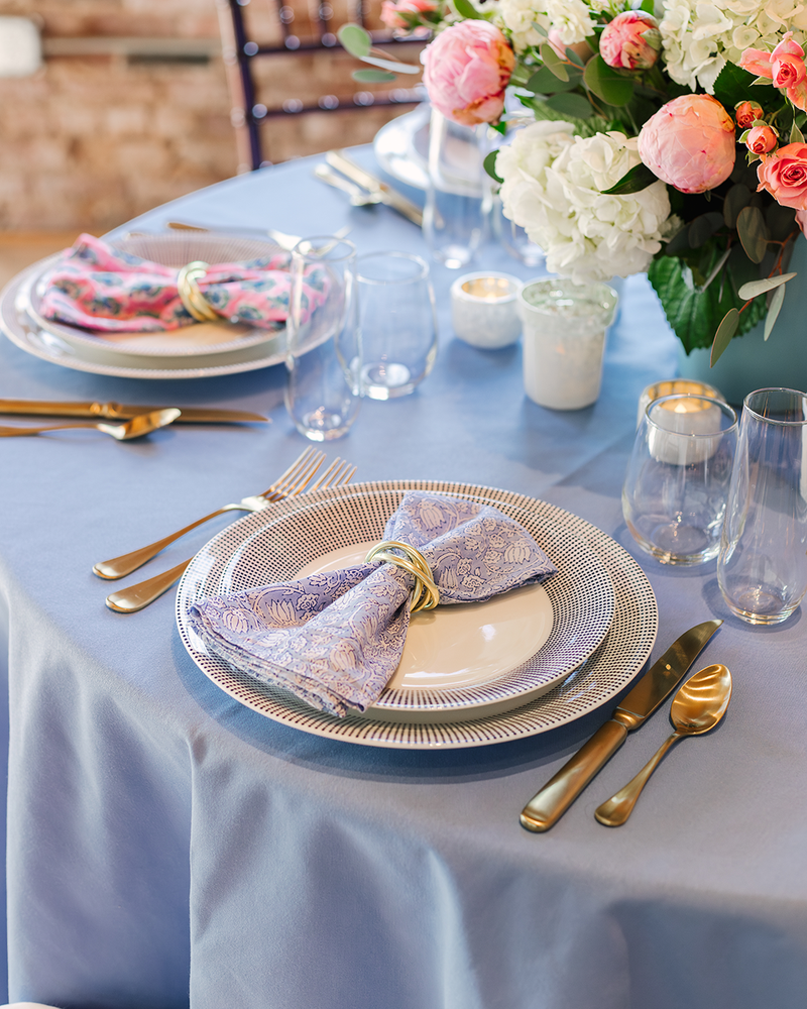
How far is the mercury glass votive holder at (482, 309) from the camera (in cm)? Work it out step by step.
Edges: (486, 271), (486, 348)
Actual size across the line of sight ~ 9.9 cm
Apparent size = 348 - 271 = 77 px
Focal length ~ 930 px
Distance from the camera = focal length * actual size / apparent size = 930 * 9.9 / 77 = 119.6 cm
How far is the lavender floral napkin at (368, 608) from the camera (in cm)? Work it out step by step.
Edges: (245, 673), (526, 529)
Actual size across the line of sight ~ 23.6 cm
Apparent size = sqrt((526 - 245)**2 + (673 - 529)**2) = 316 px
Distance from the camera = focal length * actual size / apparent size = 930 * 23.6 / 316 = 69.5 cm
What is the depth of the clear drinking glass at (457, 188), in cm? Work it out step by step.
Edges: (464, 125), (453, 268)
Actual size across the line of sight ~ 20.4 cm
Apparent size = sqrt((464 - 453)**2 + (268 - 125)**2) = 143 px
Distance from the camera = focal length * actual size / apparent size = 930 * 20.4 / 143 = 132.7 cm
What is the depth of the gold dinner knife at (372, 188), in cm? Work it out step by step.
Edges: (326, 152), (422, 220)
Actual size across the line of sight ~ 20.2 cm
Apparent size = sqrt((422 - 326)**2 + (220 - 152)**2) = 118 px
Distance from the camera = focal length * actual size / apparent size = 930 * 20.2 / 118 = 159.2 cm
